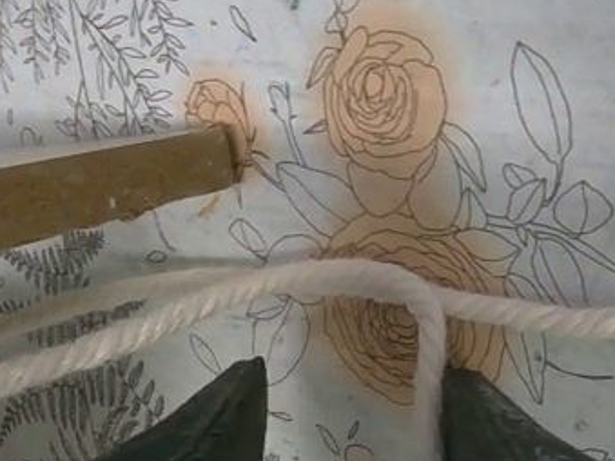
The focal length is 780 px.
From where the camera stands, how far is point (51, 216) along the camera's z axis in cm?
12.8

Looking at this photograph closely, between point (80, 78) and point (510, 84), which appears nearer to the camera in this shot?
point (510, 84)

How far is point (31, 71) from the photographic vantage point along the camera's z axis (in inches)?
7.90

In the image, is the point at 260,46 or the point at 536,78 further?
the point at 260,46

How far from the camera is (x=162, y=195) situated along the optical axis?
0.488ft

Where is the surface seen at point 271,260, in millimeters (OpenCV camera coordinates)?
(-8, 7, 170)

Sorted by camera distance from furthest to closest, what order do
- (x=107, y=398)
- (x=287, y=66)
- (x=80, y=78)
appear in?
(x=107, y=398) → (x=80, y=78) → (x=287, y=66)

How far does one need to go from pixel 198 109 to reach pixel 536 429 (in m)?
0.103

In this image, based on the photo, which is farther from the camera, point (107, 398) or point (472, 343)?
point (107, 398)

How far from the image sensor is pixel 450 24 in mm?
135

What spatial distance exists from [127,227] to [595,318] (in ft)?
0.376

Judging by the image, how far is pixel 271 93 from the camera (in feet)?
0.525

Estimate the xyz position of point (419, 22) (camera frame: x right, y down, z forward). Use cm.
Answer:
(2.0, -3.6, 13.9)

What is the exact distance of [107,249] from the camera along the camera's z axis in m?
0.200

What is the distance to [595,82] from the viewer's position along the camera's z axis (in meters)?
0.123

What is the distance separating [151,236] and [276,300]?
38 mm

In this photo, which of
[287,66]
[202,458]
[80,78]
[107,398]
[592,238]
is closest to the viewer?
[202,458]

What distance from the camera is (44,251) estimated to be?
0.215 metres

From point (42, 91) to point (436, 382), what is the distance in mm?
121

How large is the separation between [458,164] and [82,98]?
9.8 centimetres

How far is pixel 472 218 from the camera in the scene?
0.141 meters

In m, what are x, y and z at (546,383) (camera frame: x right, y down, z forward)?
(0.044, 0.028, 0.139)

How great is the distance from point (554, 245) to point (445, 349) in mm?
30
